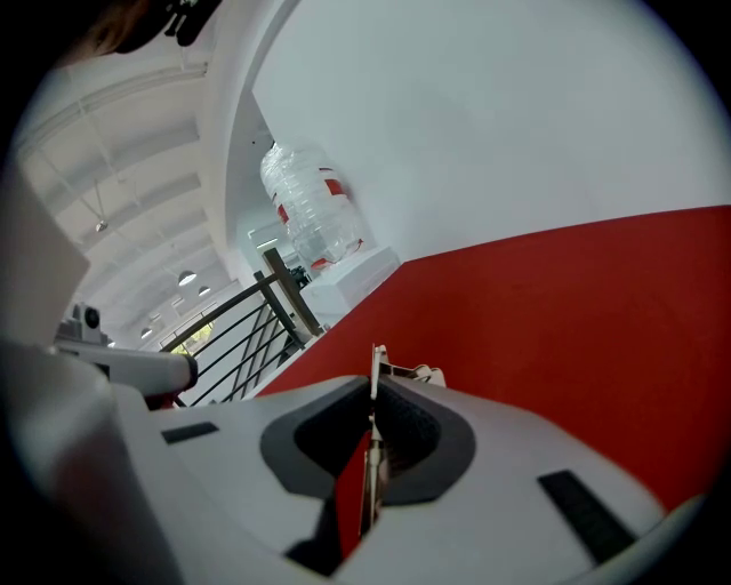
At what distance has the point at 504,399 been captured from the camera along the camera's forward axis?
0.107 meters

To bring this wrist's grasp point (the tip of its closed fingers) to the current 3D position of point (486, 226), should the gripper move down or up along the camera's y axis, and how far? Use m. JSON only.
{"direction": "up", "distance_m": 0.225}

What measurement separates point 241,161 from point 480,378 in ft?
7.481

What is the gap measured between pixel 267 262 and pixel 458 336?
205.6cm

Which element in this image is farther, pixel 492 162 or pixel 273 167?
pixel 273 167

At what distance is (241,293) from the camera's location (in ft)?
5.098

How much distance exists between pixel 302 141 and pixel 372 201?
325 millimetres

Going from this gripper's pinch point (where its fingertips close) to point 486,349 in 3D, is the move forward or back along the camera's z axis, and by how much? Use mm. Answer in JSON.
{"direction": "forward", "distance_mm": 56}

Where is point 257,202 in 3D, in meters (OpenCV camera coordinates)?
(-2.783, -2.188, 3.614)

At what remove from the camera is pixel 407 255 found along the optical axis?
617 mm

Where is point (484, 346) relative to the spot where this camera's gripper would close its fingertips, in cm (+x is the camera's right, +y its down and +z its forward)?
(13.6, 1.0, 5.9)

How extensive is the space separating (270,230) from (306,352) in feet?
16.319

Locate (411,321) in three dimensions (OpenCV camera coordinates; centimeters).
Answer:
(7.2, 5.3, 28.3)

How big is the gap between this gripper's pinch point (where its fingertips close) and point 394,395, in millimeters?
30

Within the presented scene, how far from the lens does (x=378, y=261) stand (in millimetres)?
569

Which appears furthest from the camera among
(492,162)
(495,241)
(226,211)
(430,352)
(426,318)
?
(226,211)

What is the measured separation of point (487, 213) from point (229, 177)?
7.541 feet

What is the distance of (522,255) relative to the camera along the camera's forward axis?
0.901 ft

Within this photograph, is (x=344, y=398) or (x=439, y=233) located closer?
(x=344, y=398)

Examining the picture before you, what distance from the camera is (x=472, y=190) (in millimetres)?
373

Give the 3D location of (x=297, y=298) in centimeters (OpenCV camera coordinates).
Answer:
(-84.6, 10.4, 196.2)

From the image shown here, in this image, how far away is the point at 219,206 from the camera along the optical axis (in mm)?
1955

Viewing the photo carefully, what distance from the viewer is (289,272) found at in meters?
1.900

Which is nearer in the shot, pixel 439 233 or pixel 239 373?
pixel 439 233

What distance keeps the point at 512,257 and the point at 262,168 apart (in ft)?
2.520

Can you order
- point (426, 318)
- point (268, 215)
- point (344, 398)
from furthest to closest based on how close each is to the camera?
point (268, 215) > point (426, 318) > point (344, 398)

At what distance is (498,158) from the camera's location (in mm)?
289
